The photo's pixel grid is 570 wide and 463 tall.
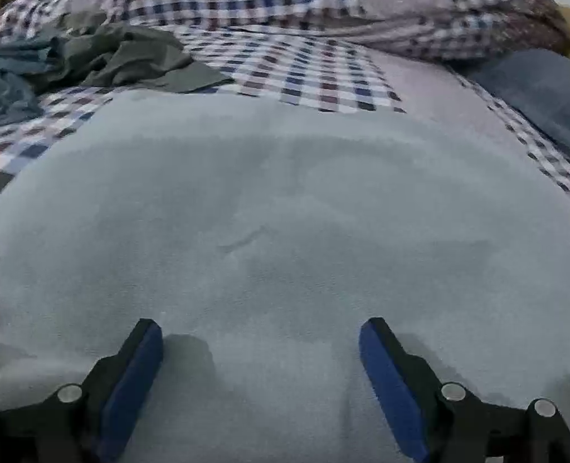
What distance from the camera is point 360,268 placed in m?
0.145

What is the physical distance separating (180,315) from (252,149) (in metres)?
0.113

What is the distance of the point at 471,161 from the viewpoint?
0.216 metres

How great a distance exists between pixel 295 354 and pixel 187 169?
11.5cm

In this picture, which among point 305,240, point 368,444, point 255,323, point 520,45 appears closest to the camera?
point 368,444

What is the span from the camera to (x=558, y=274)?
143mm

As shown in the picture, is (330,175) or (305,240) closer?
(305,240)

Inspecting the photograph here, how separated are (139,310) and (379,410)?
93 mm

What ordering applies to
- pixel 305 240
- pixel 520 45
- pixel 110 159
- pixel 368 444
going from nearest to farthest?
pixel 368 444, pixel 305 240, pixel 110 159, pixel 520 45

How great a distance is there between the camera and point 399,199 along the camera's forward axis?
0.180 meters

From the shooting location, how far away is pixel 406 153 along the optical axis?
210mm

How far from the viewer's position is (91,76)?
1.310 feet

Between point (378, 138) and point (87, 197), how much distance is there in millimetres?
181

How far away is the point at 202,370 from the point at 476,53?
3.307 feet

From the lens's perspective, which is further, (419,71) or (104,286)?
(419,71)

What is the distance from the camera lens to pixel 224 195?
6.63 inches

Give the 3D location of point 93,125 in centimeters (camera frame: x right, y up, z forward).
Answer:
(-14.1, 8.0, 21.9)

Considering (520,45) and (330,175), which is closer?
(330,175)

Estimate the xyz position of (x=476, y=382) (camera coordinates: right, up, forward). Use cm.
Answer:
(7.3, -5.6, 10.6)

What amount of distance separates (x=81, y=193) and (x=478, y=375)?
20.1 centimetres

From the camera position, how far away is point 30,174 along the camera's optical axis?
165 millimetres

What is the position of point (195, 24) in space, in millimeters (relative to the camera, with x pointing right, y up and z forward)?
(-223, 535, 747)

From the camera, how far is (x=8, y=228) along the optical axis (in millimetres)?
133
